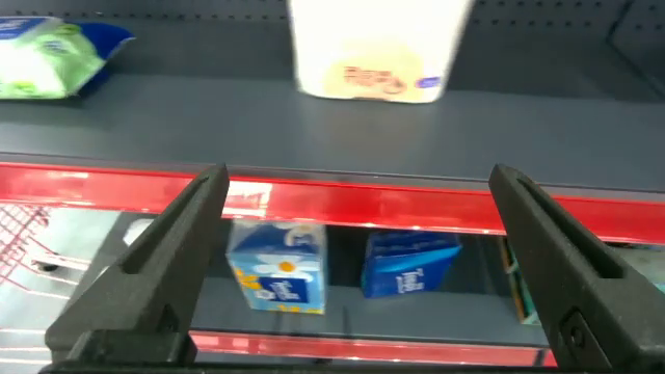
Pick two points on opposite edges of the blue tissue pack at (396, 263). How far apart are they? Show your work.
True size: about 14.3 cm
Endpoints: (364, 266), (453, 259)
Apparent size = sqrt((453 - 364)^2 + (266 - 259)^2) = 89 px
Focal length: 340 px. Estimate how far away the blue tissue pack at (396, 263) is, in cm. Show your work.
Distance = focal length * true size / apparent size = 340 * 14.3 / 89 = 54.6 cm
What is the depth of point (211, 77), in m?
0.395
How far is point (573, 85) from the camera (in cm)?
39.2
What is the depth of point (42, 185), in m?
0.309
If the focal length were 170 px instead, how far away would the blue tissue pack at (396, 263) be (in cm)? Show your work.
Distance = focal length * true size / apparent size = 170 * 14.3 / 89 = 27.3 cm
